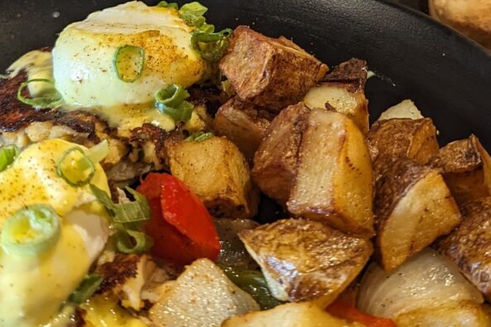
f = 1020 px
Going straight from the sliced onion located at (414, 286) to the red bell pepper piece located at (178, 221) covers 0.076 meters.
The red bell pepper piece located at (178, 221) is roughly 0.019 meters across.
